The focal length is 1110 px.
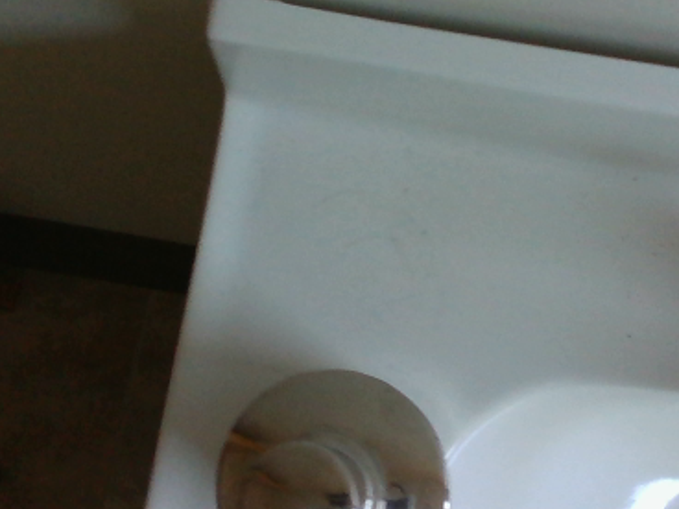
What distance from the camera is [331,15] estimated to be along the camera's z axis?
0.433m

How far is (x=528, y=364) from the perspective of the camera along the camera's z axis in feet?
1.579

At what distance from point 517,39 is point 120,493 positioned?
3.452ft

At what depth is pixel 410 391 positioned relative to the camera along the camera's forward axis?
483 millimetres

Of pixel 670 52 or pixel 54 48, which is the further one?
pixel 54 48

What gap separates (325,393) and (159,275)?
1055mm

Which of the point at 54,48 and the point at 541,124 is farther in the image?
the point at 54,48

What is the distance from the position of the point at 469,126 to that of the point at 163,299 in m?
0.976

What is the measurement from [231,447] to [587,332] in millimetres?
208

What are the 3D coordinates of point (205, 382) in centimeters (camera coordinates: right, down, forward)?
(-5.7, 5.5, 48.6)

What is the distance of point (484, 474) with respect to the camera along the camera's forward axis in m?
0.481

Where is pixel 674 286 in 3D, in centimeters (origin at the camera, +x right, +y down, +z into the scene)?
(14.5, 1.4, 48.3)

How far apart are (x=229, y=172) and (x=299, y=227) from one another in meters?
0.040

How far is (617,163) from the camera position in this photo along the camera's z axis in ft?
1.596

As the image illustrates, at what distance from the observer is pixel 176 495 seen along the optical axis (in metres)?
0.480

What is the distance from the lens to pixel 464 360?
0.483 m

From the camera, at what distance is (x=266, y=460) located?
294mm

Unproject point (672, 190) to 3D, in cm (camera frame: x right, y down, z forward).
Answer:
(14.7, -2.8, 48.7)

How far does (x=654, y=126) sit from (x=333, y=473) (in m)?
0.228

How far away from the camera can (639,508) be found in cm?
49.5

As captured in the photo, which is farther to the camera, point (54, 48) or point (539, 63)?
point (54, 48)
